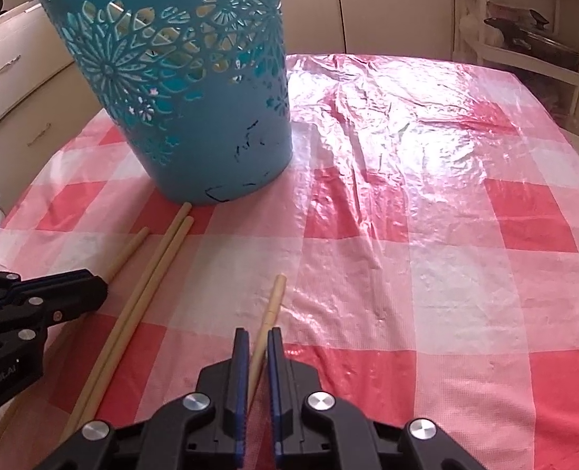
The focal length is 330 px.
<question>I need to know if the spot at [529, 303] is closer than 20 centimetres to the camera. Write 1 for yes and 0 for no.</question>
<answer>1</answer>
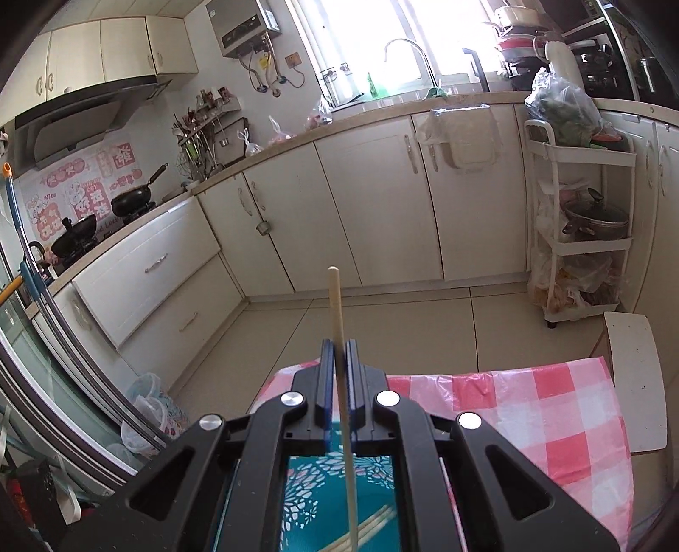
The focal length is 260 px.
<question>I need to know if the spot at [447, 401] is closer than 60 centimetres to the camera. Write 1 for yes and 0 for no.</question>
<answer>1</answer>
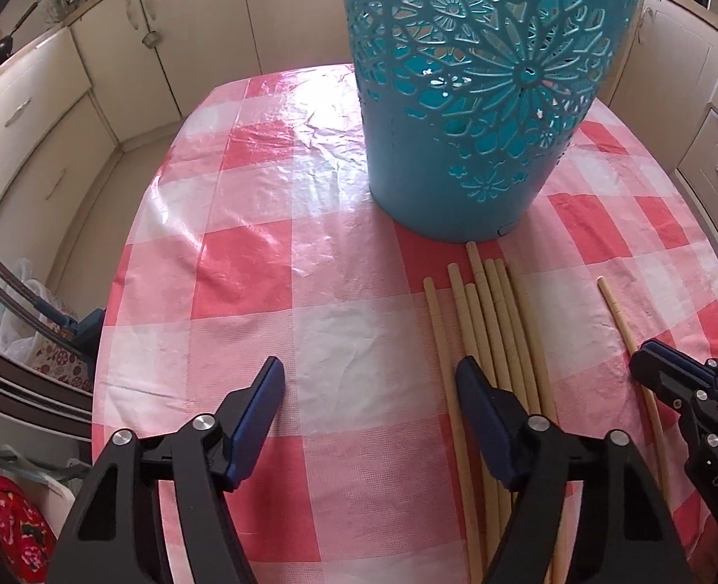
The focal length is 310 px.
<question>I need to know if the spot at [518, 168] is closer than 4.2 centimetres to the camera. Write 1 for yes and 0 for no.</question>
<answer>0</answer>
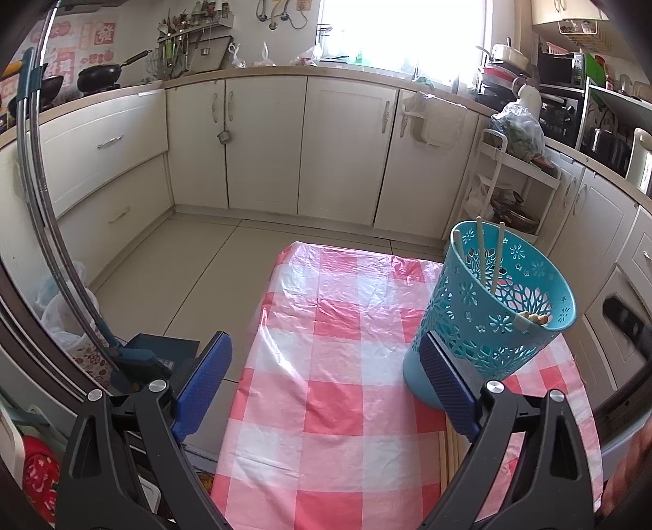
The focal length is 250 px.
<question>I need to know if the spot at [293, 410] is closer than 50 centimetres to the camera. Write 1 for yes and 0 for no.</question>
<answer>1</answer>
